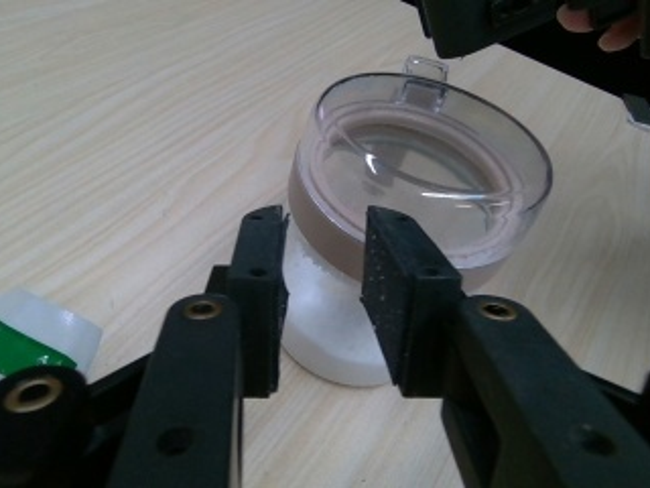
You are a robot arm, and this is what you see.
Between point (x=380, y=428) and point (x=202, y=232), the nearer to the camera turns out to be point (x=380, y=428).
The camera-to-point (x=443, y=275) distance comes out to 8.0 cm.
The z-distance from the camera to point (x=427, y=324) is 8.1 cm.
